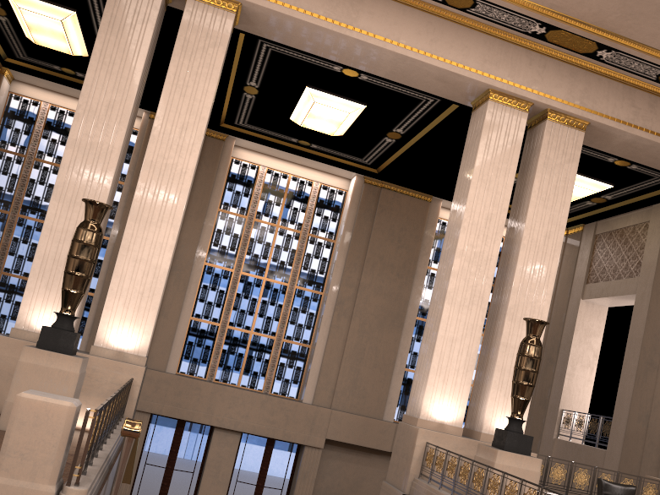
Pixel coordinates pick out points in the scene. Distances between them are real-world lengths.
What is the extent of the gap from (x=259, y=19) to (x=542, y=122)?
4.75 m

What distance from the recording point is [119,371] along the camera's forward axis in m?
9.92

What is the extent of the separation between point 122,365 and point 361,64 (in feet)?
19.6

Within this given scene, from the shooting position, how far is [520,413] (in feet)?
32.4

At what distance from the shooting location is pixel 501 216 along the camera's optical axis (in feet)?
38.1

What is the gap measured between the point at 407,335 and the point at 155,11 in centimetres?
1004

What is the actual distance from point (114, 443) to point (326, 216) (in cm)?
1173

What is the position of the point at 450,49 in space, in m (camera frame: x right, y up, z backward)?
(1.86, 3.03, -11.61)

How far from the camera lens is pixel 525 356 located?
995 centimetres

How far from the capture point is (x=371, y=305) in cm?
1793

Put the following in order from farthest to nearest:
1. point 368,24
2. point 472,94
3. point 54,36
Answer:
point 54,36
point 472,94
point 368,24

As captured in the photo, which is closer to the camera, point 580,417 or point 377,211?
point 580,417

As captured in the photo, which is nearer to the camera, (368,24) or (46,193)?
(368,24)

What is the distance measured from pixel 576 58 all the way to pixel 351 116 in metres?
4.43

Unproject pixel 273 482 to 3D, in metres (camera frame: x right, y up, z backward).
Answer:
(-1.32, -5.49, -17.09)

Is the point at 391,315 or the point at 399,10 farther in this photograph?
the point at 391,315

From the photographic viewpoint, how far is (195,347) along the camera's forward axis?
57.8 ft

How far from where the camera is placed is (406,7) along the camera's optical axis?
11.5 metres

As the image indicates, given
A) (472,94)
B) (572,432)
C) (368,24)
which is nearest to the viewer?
(368,24)

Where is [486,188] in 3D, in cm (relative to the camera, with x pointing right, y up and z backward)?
(245, 91, -1163)

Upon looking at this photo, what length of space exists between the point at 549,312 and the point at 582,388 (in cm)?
219

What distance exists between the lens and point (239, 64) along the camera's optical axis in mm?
13828

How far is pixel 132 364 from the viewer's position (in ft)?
32.7
